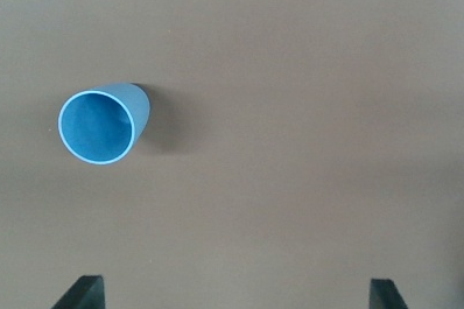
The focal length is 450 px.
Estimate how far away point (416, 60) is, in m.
0.539
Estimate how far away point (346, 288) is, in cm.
62.9
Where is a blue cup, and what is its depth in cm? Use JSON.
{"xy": [103, 118], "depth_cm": 53.5}
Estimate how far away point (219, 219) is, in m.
0.602
